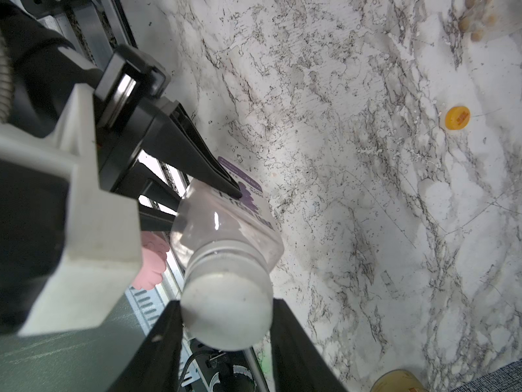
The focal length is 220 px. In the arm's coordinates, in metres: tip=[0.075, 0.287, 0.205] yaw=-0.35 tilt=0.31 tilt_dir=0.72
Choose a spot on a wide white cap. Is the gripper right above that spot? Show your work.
Wide white cap: pixel (226, 304)
Where the gripper would land: (231, 315)
Error right in the picture ≈ -0.003 m
Error up in the picture ≈ 0.011 m
Picture right, in the arm's axes = (cos(yaw), sin(yaw)) = (cos(-0.35), sin(-0.35)) = (0.939, -0.343)
Picture up, in the arm's axes = (-sin(yaw), cos(yaw)) = (0.343, 0.939)
Move = error right · picture right + error up · picture up = -0.003 · (0.939, -0.343) + 0.011 · (0.343, 0.939) = (0.001, 0.011) m
Goal = tip + move = (0.075, 0.287) + (0.001, 0.011) = (0.076, 0.298) m
Distance to move = √(0.001² + 0.011²) = 0.011 m
Lined up (within 0.02 m)? 0.011 < 0.02, so yes
